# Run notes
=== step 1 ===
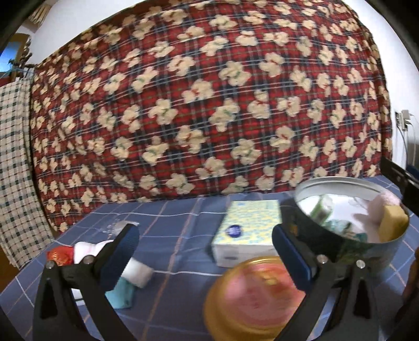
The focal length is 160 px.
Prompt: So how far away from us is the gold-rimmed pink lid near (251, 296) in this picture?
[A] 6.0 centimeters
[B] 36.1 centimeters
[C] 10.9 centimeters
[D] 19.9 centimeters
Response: C

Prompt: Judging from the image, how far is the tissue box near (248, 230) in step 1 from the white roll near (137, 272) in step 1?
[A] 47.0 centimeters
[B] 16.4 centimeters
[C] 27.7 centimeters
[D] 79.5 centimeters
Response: B

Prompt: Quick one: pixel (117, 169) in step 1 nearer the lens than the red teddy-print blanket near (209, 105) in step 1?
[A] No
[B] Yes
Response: A

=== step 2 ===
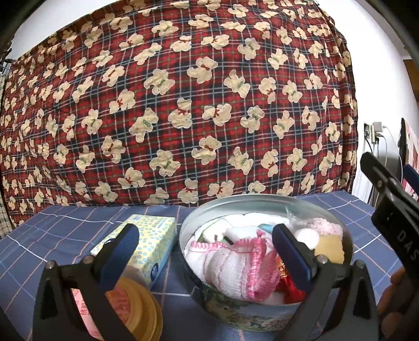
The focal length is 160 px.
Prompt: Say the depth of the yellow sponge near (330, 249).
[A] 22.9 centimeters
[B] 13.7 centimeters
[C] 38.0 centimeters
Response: B

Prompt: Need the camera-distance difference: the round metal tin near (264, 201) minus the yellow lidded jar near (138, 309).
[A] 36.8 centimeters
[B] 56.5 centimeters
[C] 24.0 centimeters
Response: C

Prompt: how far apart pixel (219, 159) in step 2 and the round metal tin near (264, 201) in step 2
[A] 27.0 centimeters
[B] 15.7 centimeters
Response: B

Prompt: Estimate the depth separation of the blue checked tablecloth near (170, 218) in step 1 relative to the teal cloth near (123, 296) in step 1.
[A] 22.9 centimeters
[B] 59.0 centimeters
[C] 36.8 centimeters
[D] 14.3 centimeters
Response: A

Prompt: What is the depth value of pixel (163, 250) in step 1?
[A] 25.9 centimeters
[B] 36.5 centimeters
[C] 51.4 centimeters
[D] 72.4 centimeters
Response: A

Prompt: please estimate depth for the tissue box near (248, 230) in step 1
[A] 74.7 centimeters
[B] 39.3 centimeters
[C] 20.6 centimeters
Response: C

